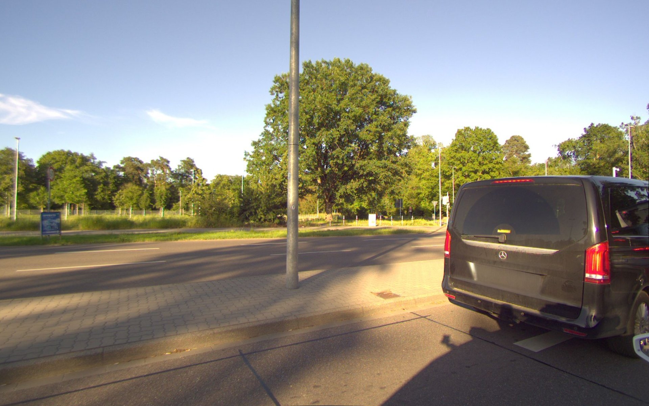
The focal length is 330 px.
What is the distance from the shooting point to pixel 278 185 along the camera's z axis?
95.4ft

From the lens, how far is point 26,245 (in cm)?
1192

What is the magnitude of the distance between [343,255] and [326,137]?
27.6 m

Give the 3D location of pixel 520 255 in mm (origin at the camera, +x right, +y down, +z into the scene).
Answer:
(2018, 502, 3469)

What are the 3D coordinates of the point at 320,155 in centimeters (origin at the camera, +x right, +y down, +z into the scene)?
(-102, -761, 5246)

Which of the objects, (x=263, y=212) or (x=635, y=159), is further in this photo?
(x=635, y=159)

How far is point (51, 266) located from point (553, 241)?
30.9ft

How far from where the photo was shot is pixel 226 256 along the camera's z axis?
9.37 metres

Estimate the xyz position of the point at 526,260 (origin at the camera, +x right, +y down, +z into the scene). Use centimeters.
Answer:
(201, 53, 336)

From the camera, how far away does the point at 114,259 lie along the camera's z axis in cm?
871

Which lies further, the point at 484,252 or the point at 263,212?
the point at 263,212

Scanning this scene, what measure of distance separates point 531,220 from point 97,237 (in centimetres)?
1608

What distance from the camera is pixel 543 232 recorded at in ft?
11.0

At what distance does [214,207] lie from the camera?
85.0ft

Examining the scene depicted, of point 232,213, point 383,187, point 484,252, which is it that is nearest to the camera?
point 484,252

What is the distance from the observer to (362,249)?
1129 cm

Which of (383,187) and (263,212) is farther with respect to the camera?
(383,187)

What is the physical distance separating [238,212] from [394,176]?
2038 centimetres

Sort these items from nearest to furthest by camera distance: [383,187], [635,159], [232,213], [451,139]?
[232,213] < [383,187] < [635,159] < [451,139]

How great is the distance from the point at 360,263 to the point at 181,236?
10.4 meters

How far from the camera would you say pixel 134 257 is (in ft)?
29.6

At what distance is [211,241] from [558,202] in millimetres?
12712

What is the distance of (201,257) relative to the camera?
9.07m
